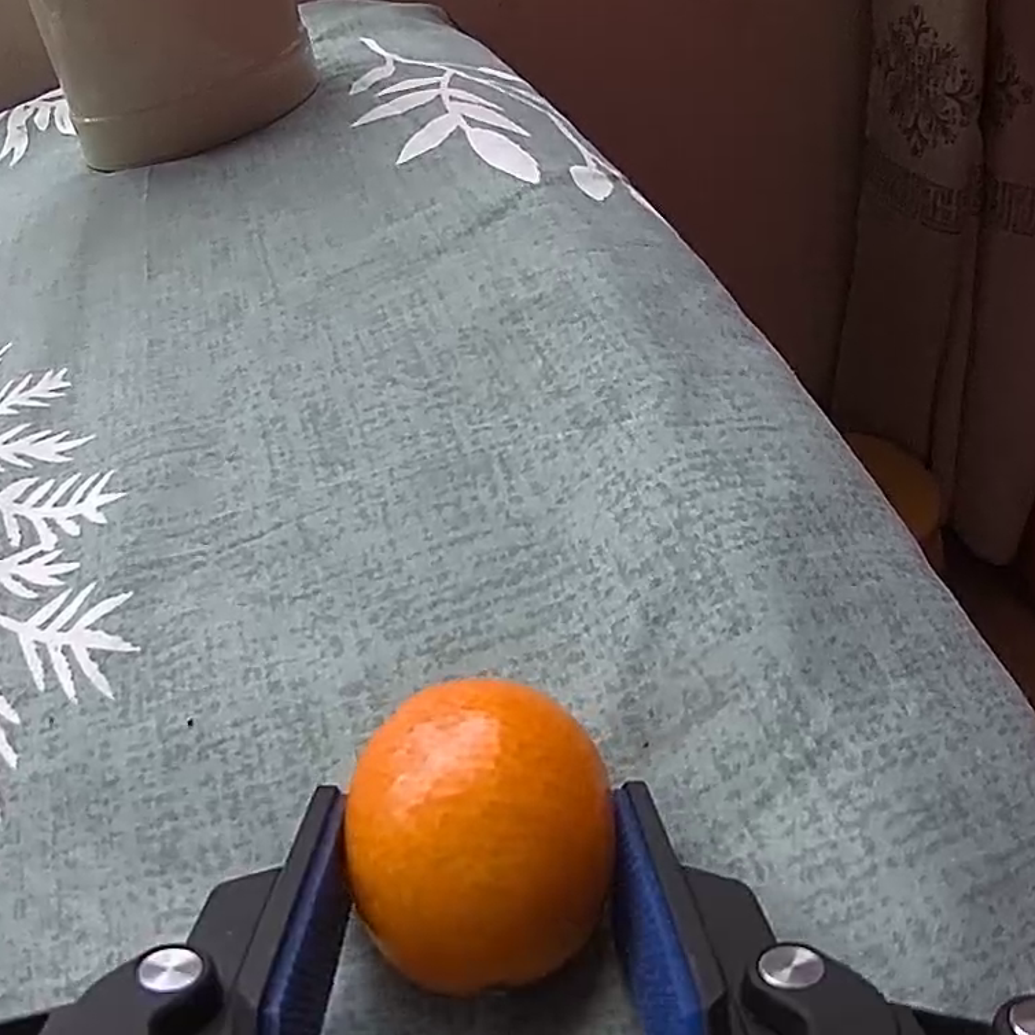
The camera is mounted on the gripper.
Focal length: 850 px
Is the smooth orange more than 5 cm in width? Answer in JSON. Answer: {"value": false}
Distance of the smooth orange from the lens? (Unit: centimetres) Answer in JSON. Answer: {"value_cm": 9.7}
